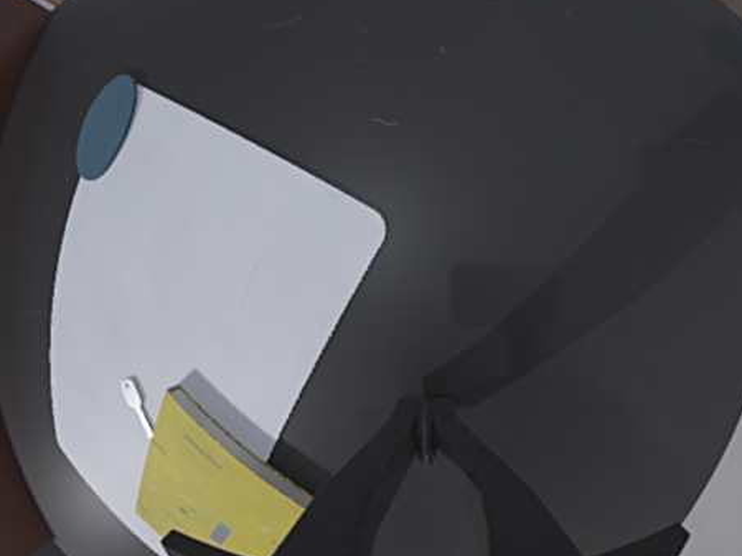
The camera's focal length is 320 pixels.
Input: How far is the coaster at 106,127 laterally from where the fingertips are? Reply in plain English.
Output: About 24 cm left.
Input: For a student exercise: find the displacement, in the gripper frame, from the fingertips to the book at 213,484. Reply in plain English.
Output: It needs 13 cm left, 6 cm down and 0 cm back.
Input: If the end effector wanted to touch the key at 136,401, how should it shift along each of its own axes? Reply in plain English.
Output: I'd say 20 cm left, 2 cm down and 1 cm forward.
